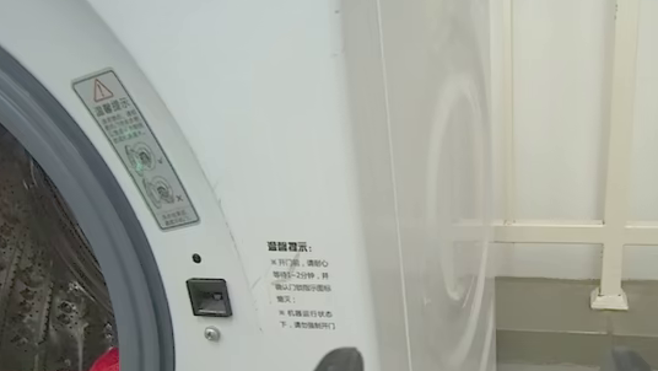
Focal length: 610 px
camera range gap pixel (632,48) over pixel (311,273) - 77 centimetres
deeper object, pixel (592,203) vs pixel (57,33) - pixel (592,203)
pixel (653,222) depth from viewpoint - 113 centimetres
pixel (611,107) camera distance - 110 centimetres
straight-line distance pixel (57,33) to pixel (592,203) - 113 centimetres
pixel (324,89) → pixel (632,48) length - 98 centimetres
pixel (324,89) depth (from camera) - 27 centimetres
